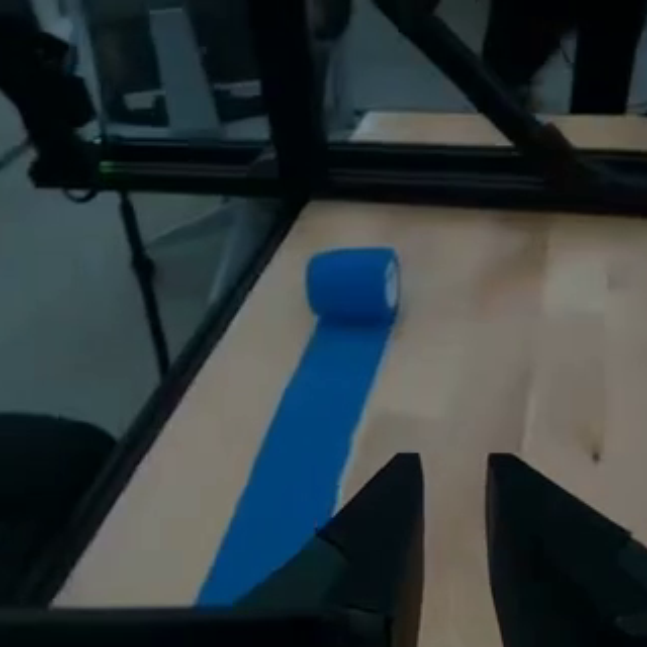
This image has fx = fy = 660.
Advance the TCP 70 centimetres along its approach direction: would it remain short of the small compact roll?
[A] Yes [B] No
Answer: B
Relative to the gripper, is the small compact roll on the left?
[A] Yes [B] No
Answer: A
